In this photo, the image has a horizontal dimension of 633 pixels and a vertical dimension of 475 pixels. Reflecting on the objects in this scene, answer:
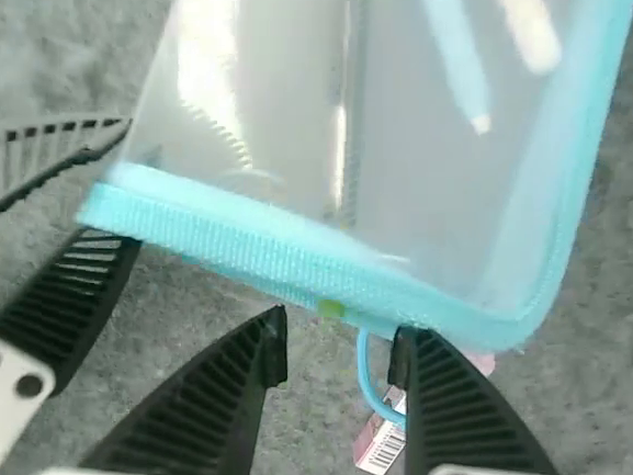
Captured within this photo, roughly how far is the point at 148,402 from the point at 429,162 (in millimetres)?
128

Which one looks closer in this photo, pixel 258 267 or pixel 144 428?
pixel 144 428

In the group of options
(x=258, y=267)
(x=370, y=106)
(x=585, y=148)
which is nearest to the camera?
(x=258, y=267)

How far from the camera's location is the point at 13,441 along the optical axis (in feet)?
0.358

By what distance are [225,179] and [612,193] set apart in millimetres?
166

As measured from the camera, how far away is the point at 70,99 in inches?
8.11

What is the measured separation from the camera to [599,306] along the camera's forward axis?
229 mm

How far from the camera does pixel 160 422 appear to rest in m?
0.088

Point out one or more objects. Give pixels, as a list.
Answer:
- blue cord (363, 370)

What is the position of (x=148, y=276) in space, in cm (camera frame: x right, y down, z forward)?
(-7.6, 1.8, 22.8)

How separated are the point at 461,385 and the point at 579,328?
0.164 metres

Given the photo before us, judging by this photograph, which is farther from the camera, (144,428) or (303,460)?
(303,460)

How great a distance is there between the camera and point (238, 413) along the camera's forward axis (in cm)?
9.5

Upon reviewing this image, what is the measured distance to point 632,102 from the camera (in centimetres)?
20.2

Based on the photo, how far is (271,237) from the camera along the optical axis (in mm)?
135

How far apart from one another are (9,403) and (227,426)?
5.5 centimetres

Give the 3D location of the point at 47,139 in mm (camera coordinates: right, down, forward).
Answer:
(-70, -25, 133)

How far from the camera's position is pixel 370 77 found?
185 millimetres
